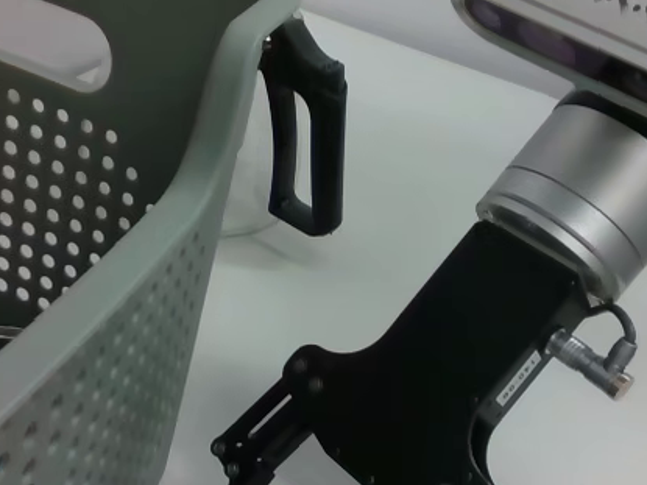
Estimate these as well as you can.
Let me know the depth of the surface at (x=92, y=116). Tell me briefly.
Answer:
I'd say 13.2 inches.
Is the surface at (x=518, y=334) further away from the camera than the surface at (x=219, y=414)? Reply YES or NO.
Answer:
NO
is the surface at (x=523, y=136) nearer to camera compared to the surface at (x=604, y=108)
Reply YES or NO.
Answer:
NO
Report the depth value at the surface at (x=229, y=342). Tell me briefly.
Answer:
Estimated at 17.5 inches.
The surface at (x=0, y=103) is how far from the camera? Tell me briefly.
Answer:
About 13.6 inches from the camera.
Give me the direct distance from the surface at (x=229, y=342) to the surface at (x=219, y=414). Tell me briefly.
Answer:
Somewhere around 2.0 inches.
